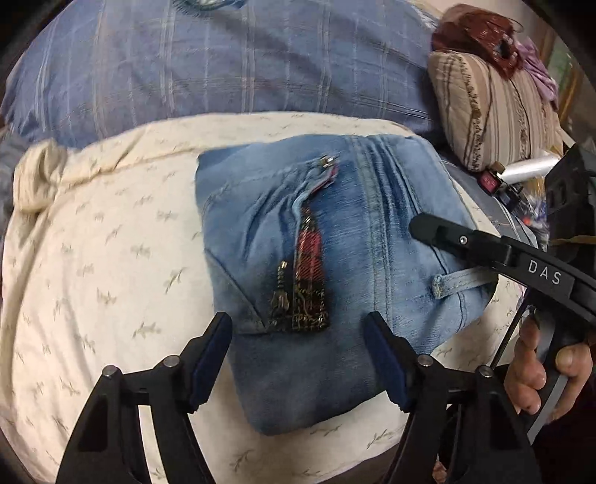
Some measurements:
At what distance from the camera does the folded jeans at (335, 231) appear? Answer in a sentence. The distance from the camera to the folded jeans at (335, 231) comes out to 5.7 in.
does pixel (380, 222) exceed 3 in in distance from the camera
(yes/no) yes
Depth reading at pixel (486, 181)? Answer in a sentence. From the lens, pixel (486, 181) is about 16.0 in away.
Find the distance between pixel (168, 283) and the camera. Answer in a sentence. From the lens, pixel (168, 283) is about 6.6 in away.
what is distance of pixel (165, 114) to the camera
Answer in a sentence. Pixel (165, 114) sits 11.8 in from the camera.
